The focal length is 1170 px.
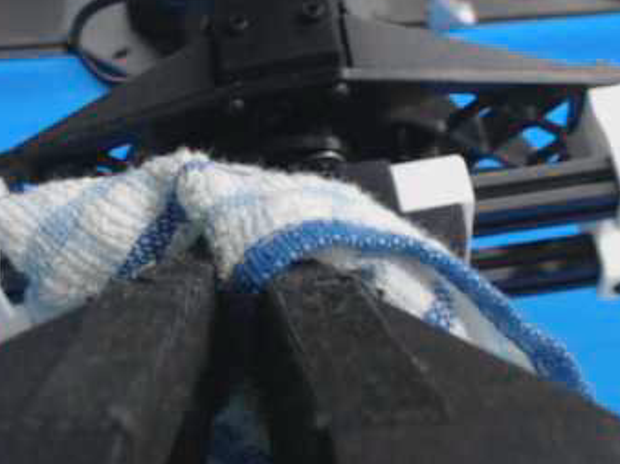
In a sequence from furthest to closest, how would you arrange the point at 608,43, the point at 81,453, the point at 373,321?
the point at 608,43 → the point at 373,321 → the point at 81,453

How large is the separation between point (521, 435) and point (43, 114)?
64.9cm

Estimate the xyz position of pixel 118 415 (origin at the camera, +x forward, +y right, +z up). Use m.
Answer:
(0.089, -0.015, -0.014)

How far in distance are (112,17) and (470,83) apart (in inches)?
20.43

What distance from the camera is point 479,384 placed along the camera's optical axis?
0.095 metres

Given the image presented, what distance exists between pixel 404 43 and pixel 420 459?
205mm

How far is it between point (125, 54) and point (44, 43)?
0.238ft

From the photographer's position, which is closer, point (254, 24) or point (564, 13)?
point (254, 24)

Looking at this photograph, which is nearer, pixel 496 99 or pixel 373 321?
pixel 373 321

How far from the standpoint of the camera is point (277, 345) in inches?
4.73

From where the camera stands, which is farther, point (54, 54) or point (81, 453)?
point (54, 54)

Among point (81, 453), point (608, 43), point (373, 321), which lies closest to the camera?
point (81, 453)

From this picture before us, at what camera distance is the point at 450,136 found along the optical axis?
280mm

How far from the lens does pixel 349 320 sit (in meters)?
0.118

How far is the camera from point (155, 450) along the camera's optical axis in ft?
0.330

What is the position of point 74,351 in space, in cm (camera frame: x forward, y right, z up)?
(10.7, -2.2, -1.1)

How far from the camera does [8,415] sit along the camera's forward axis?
0.289 feet

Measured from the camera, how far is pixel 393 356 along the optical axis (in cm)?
10.4

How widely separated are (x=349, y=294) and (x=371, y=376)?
0.031 metres

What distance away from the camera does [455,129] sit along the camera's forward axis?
0.921ft

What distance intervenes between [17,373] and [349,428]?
31mm

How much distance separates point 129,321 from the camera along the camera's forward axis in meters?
0.117

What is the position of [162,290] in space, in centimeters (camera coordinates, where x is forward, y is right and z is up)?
(12.8, -1.6, -0.6)
